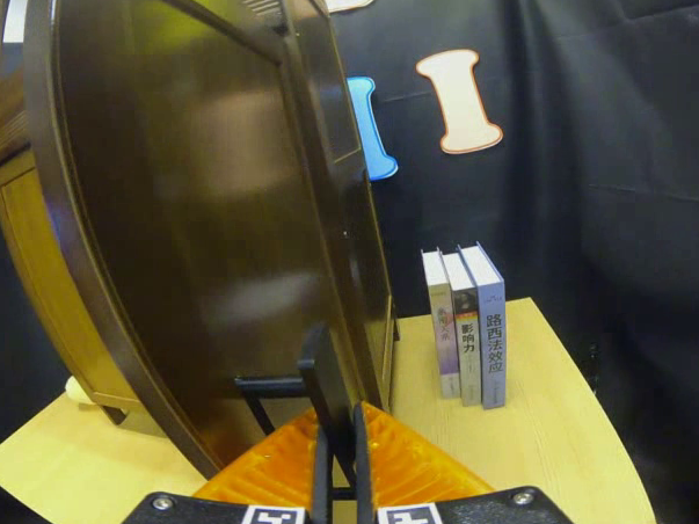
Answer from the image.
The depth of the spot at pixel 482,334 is 17.0 inches.
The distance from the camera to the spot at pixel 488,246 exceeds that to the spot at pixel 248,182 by 27.7 inches.
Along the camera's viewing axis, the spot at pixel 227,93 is 7.2 inches out.
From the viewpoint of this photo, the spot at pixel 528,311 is 27.9 inches away.
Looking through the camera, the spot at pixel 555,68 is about 24.8 inches away.
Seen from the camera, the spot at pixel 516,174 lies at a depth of 32.6 inches.
